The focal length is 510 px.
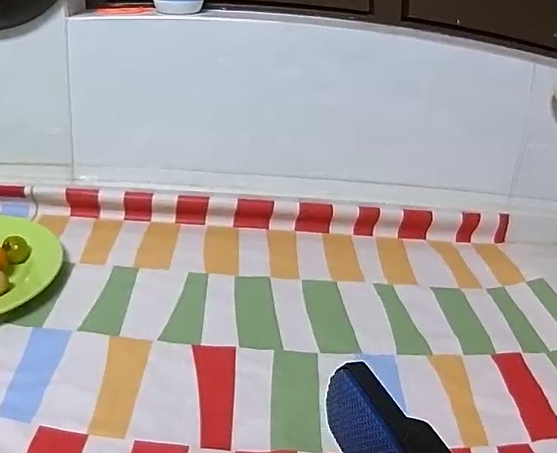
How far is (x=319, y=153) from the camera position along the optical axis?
0.607 metres

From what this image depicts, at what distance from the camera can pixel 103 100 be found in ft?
1.814

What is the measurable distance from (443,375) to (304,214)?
27.1 centimetres

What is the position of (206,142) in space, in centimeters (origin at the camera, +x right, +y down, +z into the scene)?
(-8.3, -10.0, 58.8)

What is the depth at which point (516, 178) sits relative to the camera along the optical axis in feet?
2.119

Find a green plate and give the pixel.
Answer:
(45, 269)

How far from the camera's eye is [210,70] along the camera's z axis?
0.551m

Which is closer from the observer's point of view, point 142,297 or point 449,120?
point 142,297

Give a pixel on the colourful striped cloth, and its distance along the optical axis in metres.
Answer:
(258, 355), 0.408 metres

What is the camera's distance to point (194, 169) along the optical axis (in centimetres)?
60.2

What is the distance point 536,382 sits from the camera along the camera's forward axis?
1.335 feet

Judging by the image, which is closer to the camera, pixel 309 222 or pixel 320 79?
pixel 320 79

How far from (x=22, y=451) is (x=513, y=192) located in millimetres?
651

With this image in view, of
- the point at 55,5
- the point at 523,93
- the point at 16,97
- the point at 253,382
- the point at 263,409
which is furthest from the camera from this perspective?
the point at 523,93

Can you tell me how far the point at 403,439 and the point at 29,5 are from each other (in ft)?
1.838

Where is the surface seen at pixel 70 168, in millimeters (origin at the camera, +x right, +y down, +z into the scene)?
(-256, -73, 585)

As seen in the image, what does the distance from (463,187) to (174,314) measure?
418mm

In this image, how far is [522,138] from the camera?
2.038 ft

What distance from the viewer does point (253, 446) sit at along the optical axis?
320 mm
